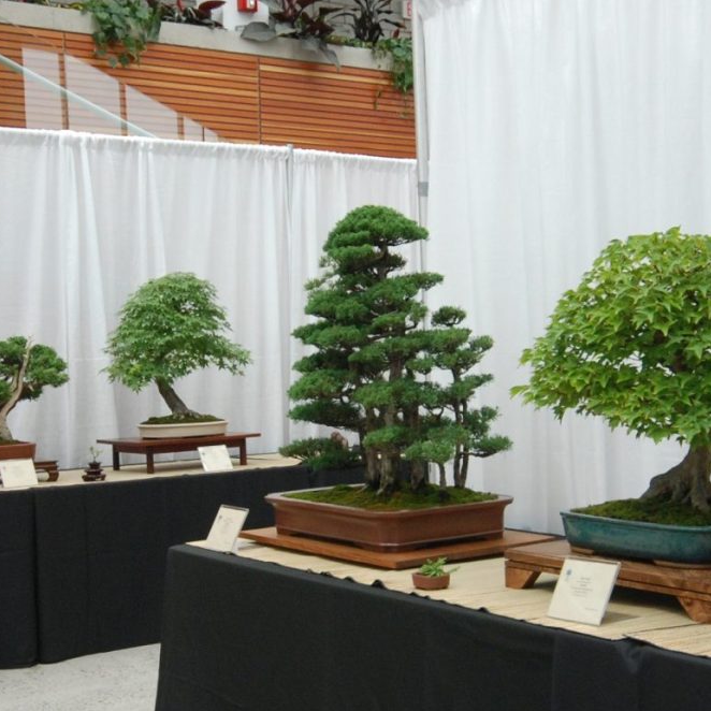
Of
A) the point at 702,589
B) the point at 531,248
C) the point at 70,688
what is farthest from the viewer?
the point at 70,688

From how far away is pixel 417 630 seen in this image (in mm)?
1706

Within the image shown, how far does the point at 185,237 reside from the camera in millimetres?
4451

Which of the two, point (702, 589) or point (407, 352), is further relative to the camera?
point (407, 352)

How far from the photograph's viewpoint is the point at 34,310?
13.6 feet

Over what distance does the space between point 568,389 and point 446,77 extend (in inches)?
46.5

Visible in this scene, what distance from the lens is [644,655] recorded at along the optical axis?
4.51ft

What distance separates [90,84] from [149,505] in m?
1.81

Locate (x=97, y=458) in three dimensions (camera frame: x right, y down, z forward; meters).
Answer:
(-0.97, 0.39, 4.21)

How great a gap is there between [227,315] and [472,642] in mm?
3032

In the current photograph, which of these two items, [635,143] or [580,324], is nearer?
[580,324]

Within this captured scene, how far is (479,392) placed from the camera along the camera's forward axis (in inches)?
100

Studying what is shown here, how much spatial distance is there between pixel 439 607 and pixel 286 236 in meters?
3.17

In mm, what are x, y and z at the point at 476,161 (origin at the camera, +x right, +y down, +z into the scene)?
(273, -438, 2527)

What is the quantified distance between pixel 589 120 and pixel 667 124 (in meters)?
0.20

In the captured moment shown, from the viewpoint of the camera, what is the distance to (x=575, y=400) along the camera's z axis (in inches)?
65.6

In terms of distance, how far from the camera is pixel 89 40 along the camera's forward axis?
6.67m

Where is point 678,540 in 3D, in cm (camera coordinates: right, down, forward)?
(45, 26, 155)

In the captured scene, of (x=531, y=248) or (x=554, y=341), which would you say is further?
(x=531, y=248)

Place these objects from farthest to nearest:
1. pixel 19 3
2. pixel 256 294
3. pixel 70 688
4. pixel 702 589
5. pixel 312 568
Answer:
pixel 19 3 → pixel 256 294 → pixel 70 688 → pixel 312 568 → pixel 702 589

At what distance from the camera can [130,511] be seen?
12.1ft

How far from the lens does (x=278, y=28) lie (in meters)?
7.17

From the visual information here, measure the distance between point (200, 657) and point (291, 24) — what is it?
573 cm
